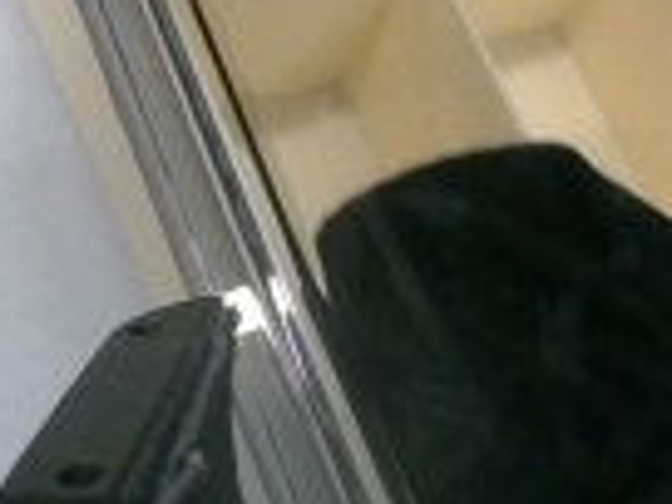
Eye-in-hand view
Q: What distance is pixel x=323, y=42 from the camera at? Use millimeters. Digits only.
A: 200
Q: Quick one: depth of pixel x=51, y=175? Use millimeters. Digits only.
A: 197
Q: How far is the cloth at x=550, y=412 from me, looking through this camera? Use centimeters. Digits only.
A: 12.4
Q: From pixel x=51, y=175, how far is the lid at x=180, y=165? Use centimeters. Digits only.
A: 7.9
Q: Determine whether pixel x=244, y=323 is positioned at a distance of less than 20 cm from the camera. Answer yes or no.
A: yes
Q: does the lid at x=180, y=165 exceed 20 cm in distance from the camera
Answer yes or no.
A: no
